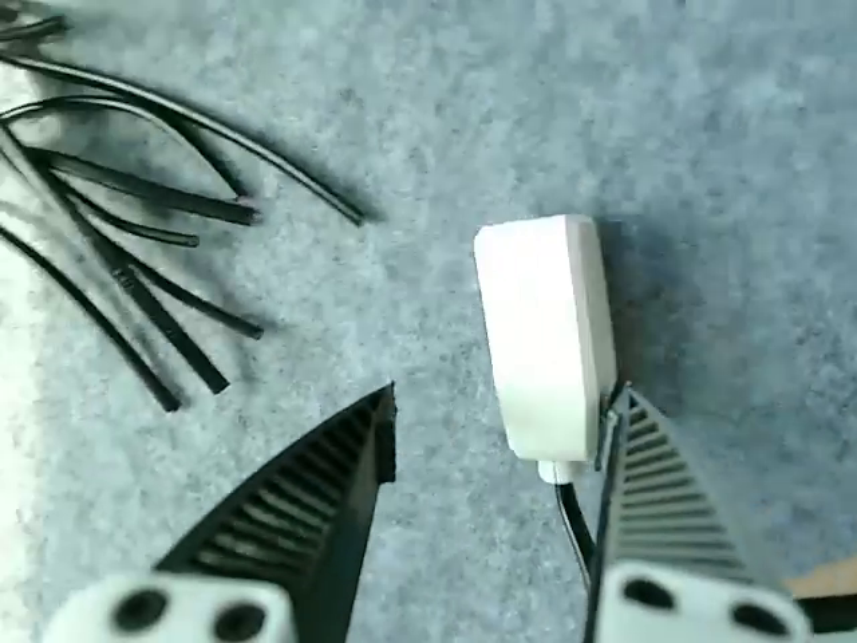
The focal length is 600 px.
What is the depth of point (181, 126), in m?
0.162
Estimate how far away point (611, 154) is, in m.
0.134
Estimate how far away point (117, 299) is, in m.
0.181
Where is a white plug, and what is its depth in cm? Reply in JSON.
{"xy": [540, 267], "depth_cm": 12.3}
